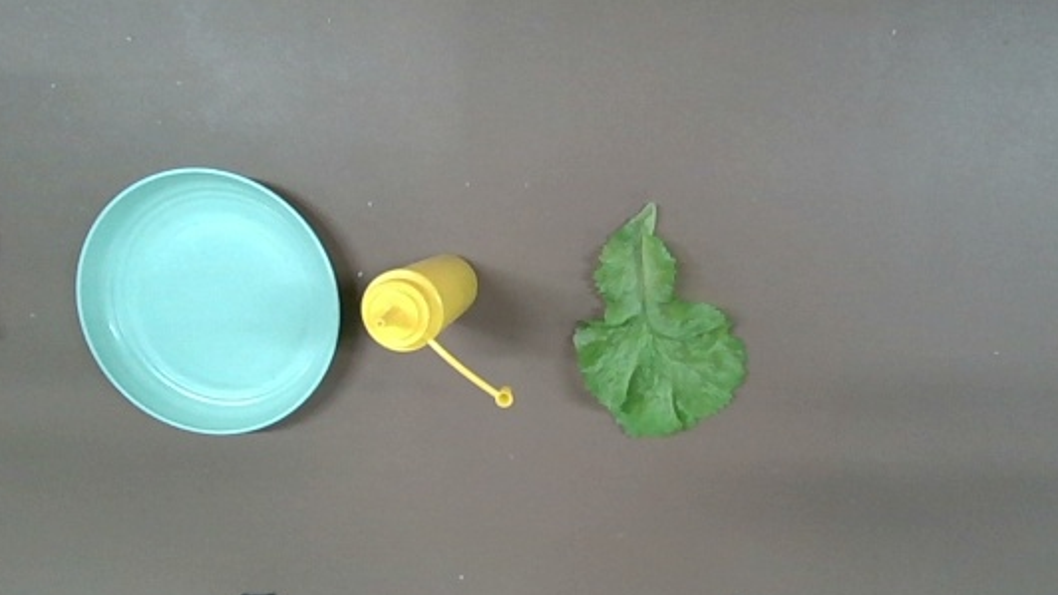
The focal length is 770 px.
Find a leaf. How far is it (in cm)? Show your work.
Position in the image: (663, 363)
Opposite edges: (600, 264), (701, 419)
Apparent size = sqrt((701 - 600)^2 + (419 - 264)^2) = 185 px
Actual size ≈ 14.0 cm
Depth = focal length * actual size / apparent size = 770 * 14.0 / 185 = 58.3 cm
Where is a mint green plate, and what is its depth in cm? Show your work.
Position in the image: (207, 289)
Opposite edges: (207, 170), (207, 432)
Apparent size = 432 - 170 = 262 px
Actual size ≈ 19.7 cm
Depth = focal length * actual size / apparent size = 770 * 19.7 / 262 = 57.9 cm
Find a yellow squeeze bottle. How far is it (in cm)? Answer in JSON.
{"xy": [410, 303], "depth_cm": 42.7}
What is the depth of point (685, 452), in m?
0.596
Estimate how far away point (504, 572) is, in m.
0.622
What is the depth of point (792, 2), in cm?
53.0
